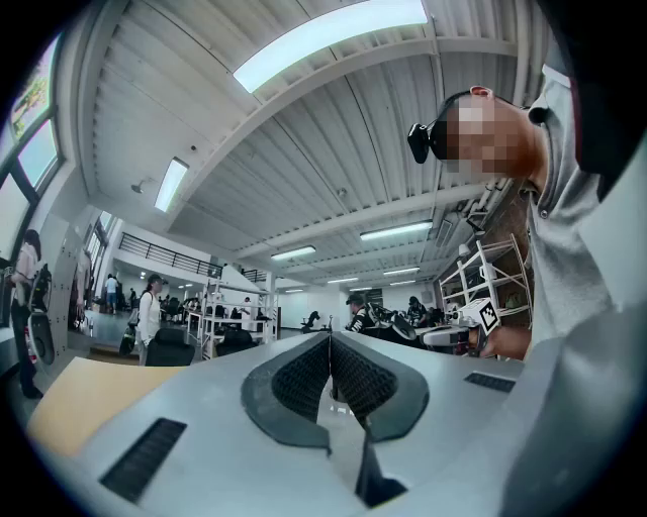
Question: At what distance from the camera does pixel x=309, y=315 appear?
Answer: 5084 mm.

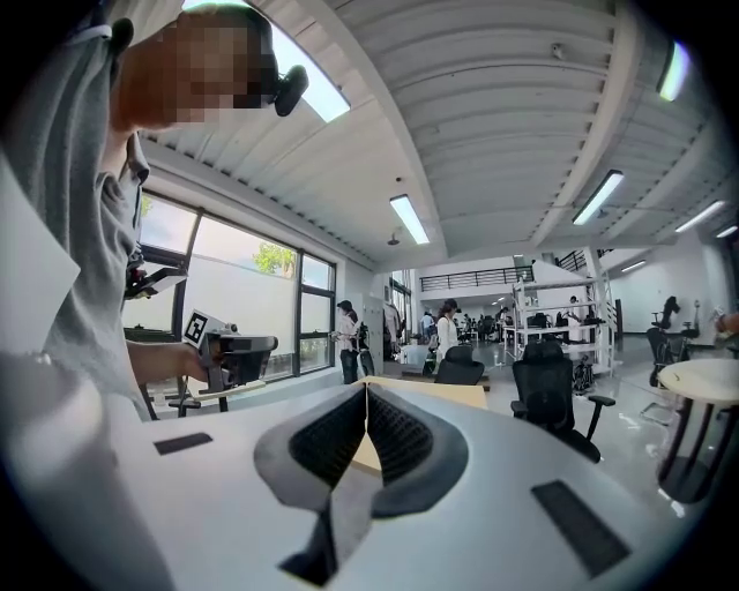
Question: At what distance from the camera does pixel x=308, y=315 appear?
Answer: 3101 mm.

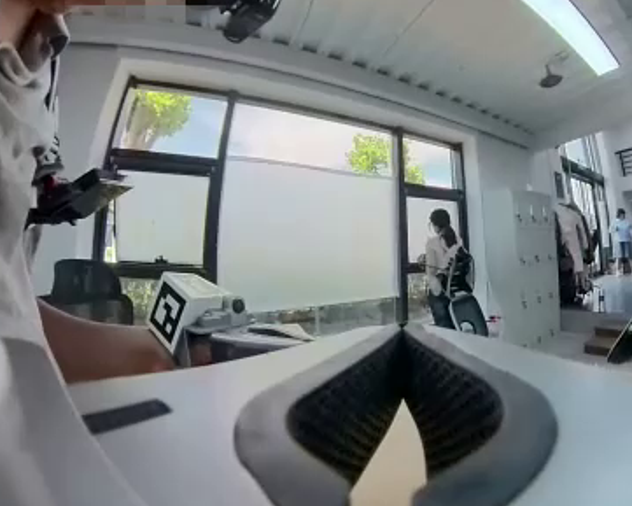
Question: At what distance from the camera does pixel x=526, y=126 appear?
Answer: 2528 mm.

